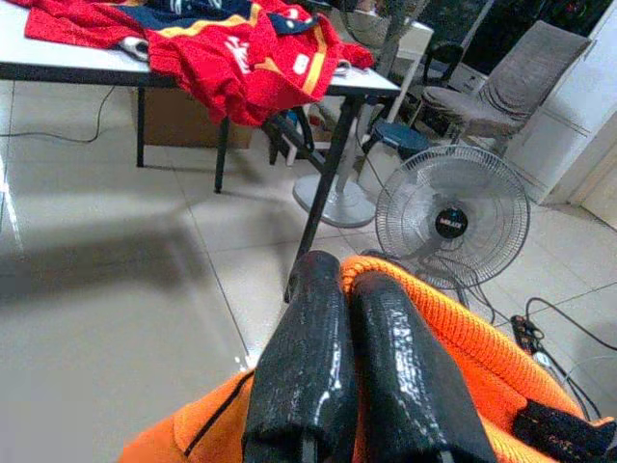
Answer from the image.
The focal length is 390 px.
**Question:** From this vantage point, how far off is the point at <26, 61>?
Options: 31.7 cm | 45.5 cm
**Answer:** 45.5 cm

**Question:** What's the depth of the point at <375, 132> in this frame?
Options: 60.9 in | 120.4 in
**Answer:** 60.9 in

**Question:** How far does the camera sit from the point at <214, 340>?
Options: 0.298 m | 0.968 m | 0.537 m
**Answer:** 0.968 m

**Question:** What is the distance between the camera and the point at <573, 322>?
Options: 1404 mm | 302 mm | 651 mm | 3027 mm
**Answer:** 1404 mm

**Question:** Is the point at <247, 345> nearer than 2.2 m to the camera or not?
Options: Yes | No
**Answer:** Yes

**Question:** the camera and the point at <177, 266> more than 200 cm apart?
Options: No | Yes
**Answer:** No

